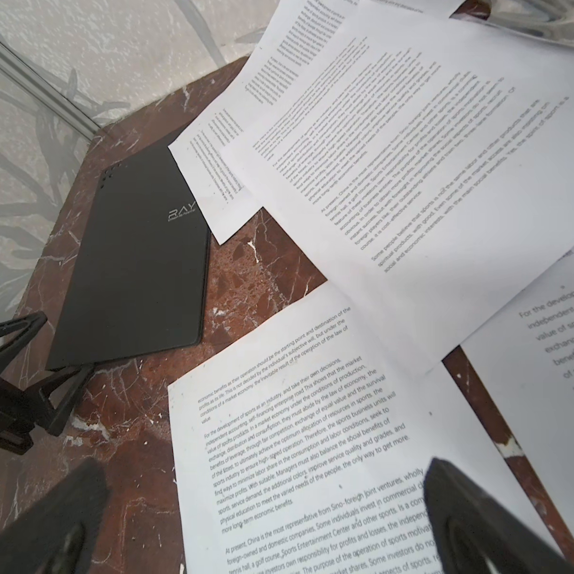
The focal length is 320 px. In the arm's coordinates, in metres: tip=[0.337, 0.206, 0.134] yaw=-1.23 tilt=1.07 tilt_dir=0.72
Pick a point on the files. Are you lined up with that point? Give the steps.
Files: at (435, 163)
Spot straight below the gripper: (379, 472)
Error right in the picture ≈ 0.073 m
Error up in the picture ≈ 0.182 m
Picture right, in the arm's axes = (cos(yaw), sin(yaw)) = (cos(-1.23), sin(-1.23)) = (0.334, -0.942)
Picture up, in the arm's axes = (-sin(yaw), cos(yaw)) = (0.942, 0.334)
Move = error right · picture right + error up · picture up = 0.073 · (0.334, -0.942) + 0.182 · (0.942, 0.334) = (0.196, -0.008) m
New position = tip + move = (0.337, 0.206) + (0.196, -0.008) = (0.533, 0.198) m
Distance to move = √(0.196² + (-0.008)²) = 0.196 m
Lined up (within 0.02 m)? 0.196 ≥ 0.02, so no
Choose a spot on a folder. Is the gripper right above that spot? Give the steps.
Folder: at (138, 269)
Spot straight below the gripper: (379, 472)
Error right in the picture ≈ -0.254 m
Error up in the picture ≈ 0.209 m
Picture right, in the arm's axes = (cos(yaw), sin(yaw)) = (cos(-1.23), sin(-1.23)) = (0.334, -0.942)
Picture up, in the arm's axes = (-sin(yaw), cos(yaw)) = (0.942, 0.334)
Move = error right · picture right + error up · picture up = -0.254 · (0.334, -0.942) + 0.209 · (0.942, 0.334) = (0.112, 0.309) m
New position = tip + move = (0.337, 0.206) + (0.112, 0.309) = (0.449, 0.515) m
Distance to move = √(0.112² + 0.309²) = 0.329 m
Lined up (within 0.02 m)? 0.329 ≥ 0.02, so no
